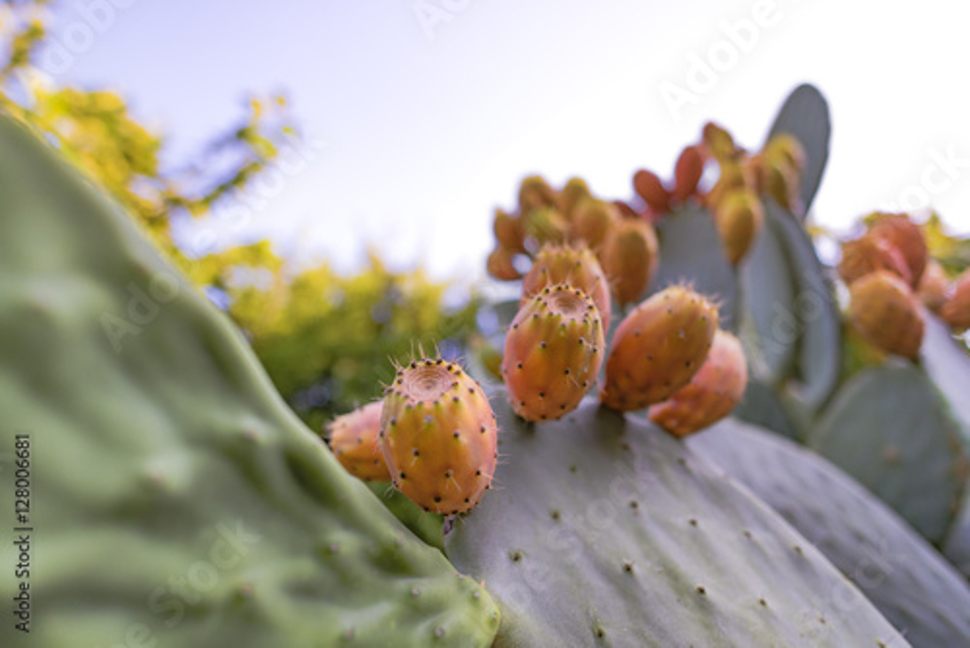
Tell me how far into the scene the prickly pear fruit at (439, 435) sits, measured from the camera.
44.9 centimeters
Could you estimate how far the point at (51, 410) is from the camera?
39.3 centimeters
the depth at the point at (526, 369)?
50.7 centimeters
